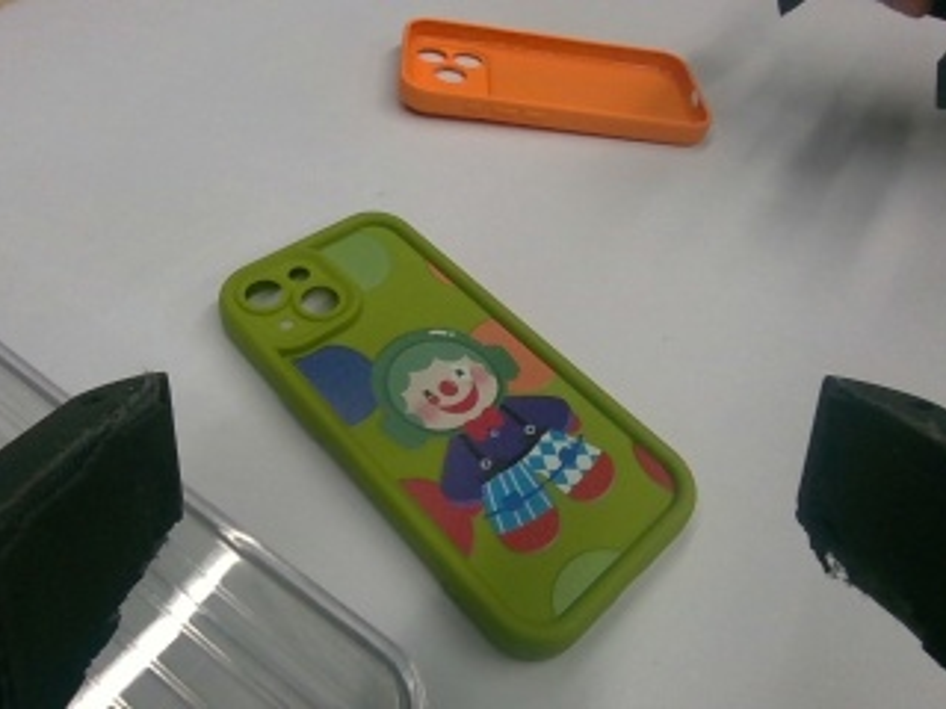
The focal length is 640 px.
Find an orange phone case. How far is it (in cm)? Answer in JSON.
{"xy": [495, 75], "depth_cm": 33.1}
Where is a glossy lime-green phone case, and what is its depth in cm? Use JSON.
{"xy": [524, 483], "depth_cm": 17.9}
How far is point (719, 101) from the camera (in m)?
0.344
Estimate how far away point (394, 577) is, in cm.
17.0
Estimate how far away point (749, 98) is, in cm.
34.9
